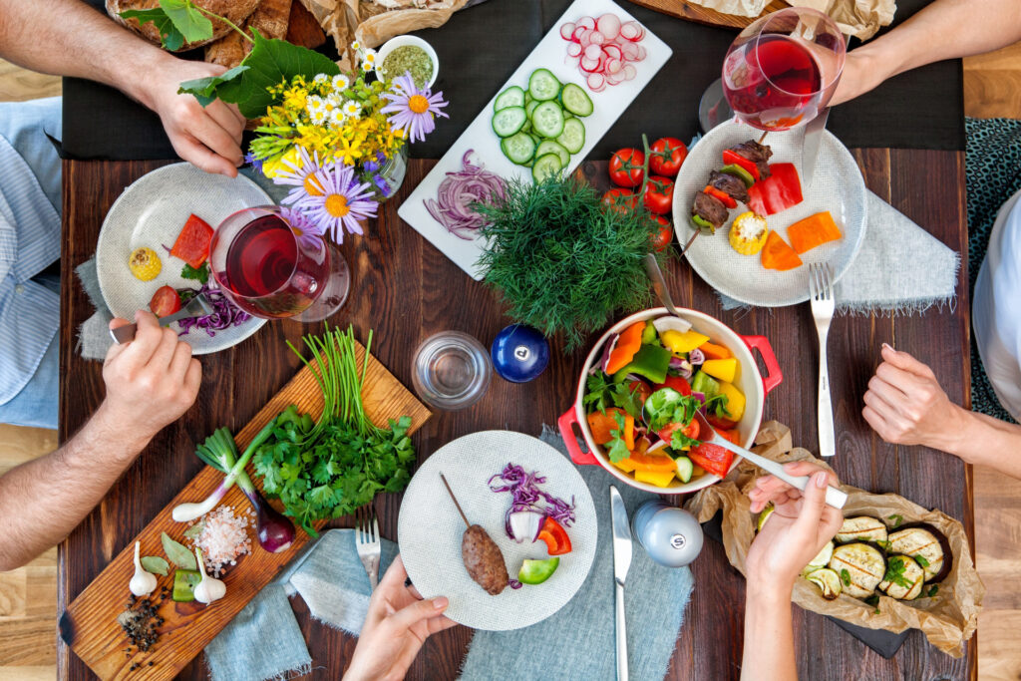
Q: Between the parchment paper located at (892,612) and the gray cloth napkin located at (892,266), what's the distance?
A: ~37.7 centimeters
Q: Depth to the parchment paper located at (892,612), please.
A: ~82.5 centimeters
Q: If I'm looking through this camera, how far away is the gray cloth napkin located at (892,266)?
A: ~86.5 centimeters
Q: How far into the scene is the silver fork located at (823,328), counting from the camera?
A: ~84.0 centimeters
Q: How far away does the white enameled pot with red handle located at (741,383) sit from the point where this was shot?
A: ~78.2 centimeters
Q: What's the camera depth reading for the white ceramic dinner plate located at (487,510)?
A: ~83.1 centimeters
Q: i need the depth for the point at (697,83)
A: ~87.1 centimeters
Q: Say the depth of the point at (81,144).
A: ~83.9 centimeters
